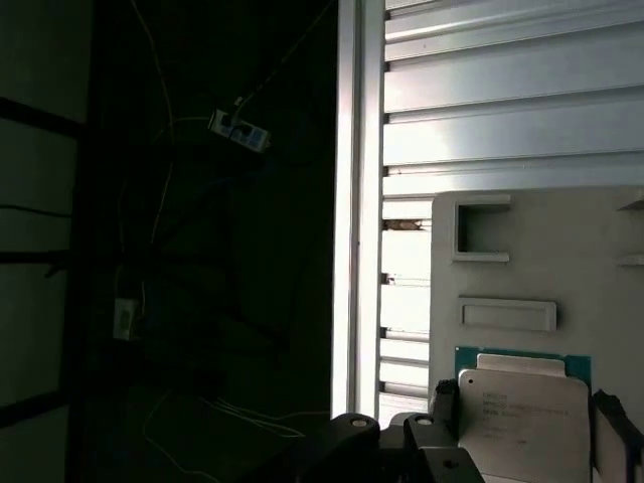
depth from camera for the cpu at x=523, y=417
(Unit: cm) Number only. 14.1
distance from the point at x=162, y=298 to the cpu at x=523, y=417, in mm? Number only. 1411
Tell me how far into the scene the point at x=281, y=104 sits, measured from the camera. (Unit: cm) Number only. 122.6
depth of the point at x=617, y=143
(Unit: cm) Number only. 21.0
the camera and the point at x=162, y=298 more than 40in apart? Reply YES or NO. YES
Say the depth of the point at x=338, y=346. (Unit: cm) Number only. 27.5
